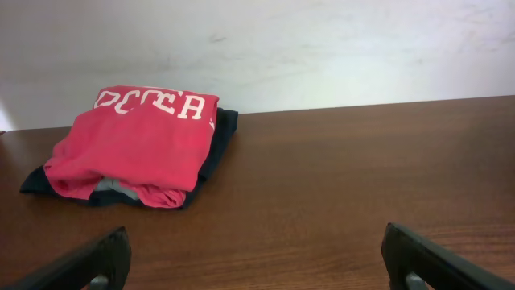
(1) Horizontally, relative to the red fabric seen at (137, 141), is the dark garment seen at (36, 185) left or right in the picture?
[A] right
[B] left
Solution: B
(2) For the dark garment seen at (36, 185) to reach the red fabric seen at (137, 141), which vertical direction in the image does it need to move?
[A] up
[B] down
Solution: A
